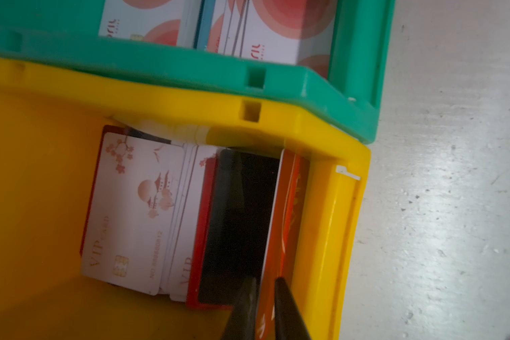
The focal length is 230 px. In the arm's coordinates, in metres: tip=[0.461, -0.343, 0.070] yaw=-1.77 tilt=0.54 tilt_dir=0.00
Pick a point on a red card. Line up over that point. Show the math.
Red card: at (285, 210)
Going straight down, the gripper lands at: (263, 285)
Gap right in the picture ≈ 0.010 m
Gap up in the picture ≈ 0.031 m
Picture right, in the arm's axes = (cos(yaw), sin(yaw)) = (cos(-1.77), sin(-1.77)) = (-0.198, -0.980)
Picture up, in the arm's axes = (-sin(yaw), cos(yaw)) = (0.980, -0.198)
Move = gap right × picture right + gap up × picture up = 0.010 × (-0.198, -0.980) + 0.031 × (0.980, -0.198) = (0.028, -0.016) m
New position = tip + move = (0.461, -0.343) + (0.028, -0.016) = (0.489, -0.359) m
Length of the move = √(0.028² + (-0.016)²) = 0.032 m
Lined up already (within 0.02 m)? 0.032 ≥ 0.02, so no
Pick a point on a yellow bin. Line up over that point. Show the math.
Yellow bin: at (9, 174)
Going straight down, the gripper lands at: (263, 285)
Gap right in the picture ≈ -0.118 m
Gap up in the picture ≈ 0.048 m
Picture right, in the arm's axes = (cos(yaw), sin(yaw)) = (cos(-1.77), sin(-1.77)) = (-0.198, -0.980)
Picture up, in the arm's axes = (-sin(yaw), cos(yaw)) = (0.980, -0.198)
Move = gap right × picture right + gap up × picture up = -0.118 × (-0.198, -0.980) + 0.048 × (0.980, -0.198) = (0.070, 0.106) m
New position = tip + move = (0.461, -0.343) + (0.070, 0.106) = (0.531, -0.237) m
Length of the move = √(0.070² + 0.106²) = 0.127 m
Lined up already (within 0.02 m)? 0.127 ≥ 0.02, so no
